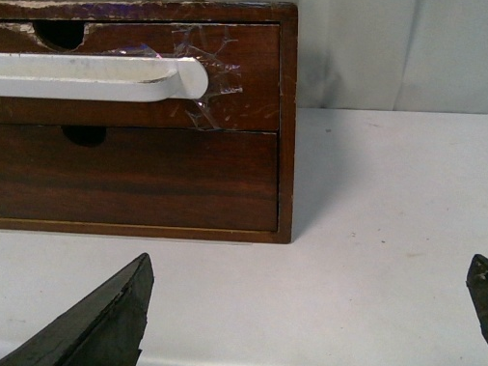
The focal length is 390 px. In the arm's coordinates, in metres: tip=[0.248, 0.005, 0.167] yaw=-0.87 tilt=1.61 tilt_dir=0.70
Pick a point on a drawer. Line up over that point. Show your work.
Drawer: pixel (126, 178)
Spot straight below the gripper: below the image
Error right in the image ~ -0.139 m
Error up in the image ~ 0.220 m
Image right, in the arm's axes = (cos(yaw), sin(yaw)) = (cos(-0.87), sin(-0.87)) = (0.645, -0.764)
Image up, in the arm's axes = (-sin(yaw), cos(yaw)) = (0.764, 0.645)
Move = error right * image right + error up * image up = -0.139 * (0.645, -0.764) + 0.220 * (0.764, 0.645) = (0.078, 0.248) m
Target = tip + move = (0.248, 0.005) + (0.078, 0.248) = (0.326, 0.253) m
Distance to move = sqrt(0.078**2 + 0.248**2) = 0.260 m
Lined up to begin with (within 0.02 m)? 0.260 >= 0.02, so no
